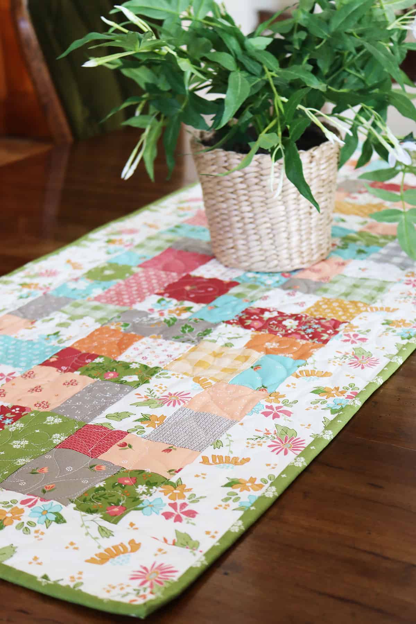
| distance camera to the woven basket planter at (263, 213) (cm) | 106.3 |
| the spot at pixel (397, 425) distance from lens (cm) | 86.6 |
| the spot at pixel (400, 395) depth from viewpoint (cm) | 90.2 |
| distance from the spot at pixel (397, 425) to the woven basket planter at (263, 213) (cm) | 28.7 |
| estimated depth of the spot at pixel (332, 352) (cm) | 94.9 |
